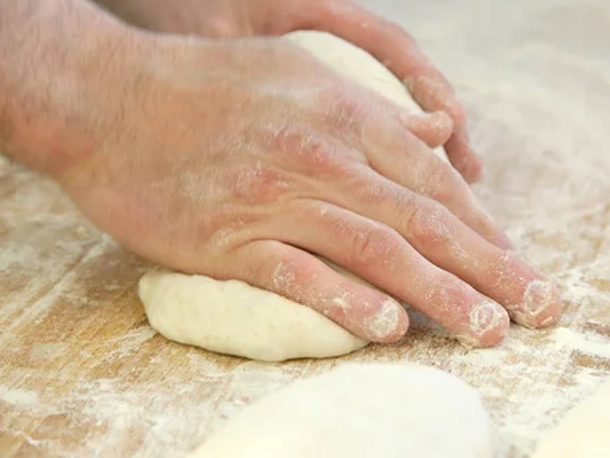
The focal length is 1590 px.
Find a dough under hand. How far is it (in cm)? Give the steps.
Position in the image: (248, 303)
Endpoints: (219, 351), (371, 58)
Apparent size = √((371 − 219)² + (351 − 58)²) = 330 px
Actual size ≈ 12.0 cm
Depth = focal length × actual size / apparent size = 1590 × 12.0 / 330 = 57.8 cm
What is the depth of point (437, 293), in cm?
57.2
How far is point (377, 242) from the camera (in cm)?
57.6
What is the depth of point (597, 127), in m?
0.76
